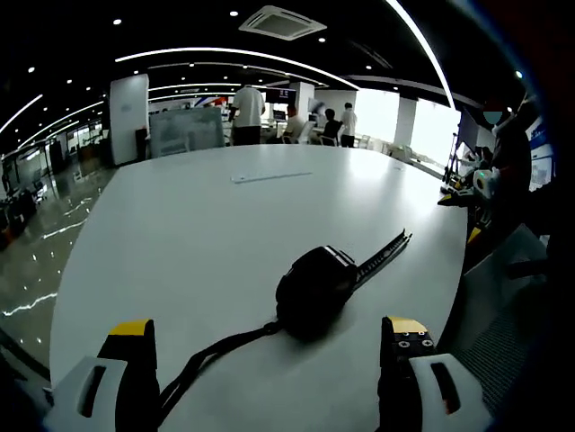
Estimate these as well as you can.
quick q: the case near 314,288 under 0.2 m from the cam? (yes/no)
yes
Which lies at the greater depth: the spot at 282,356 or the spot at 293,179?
the spot at 293,179
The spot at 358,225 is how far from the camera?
0.361 m
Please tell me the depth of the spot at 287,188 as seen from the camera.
0.487 m
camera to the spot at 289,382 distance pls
0.133 m
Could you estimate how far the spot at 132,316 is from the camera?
0.162 m
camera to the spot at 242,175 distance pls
0.556 m
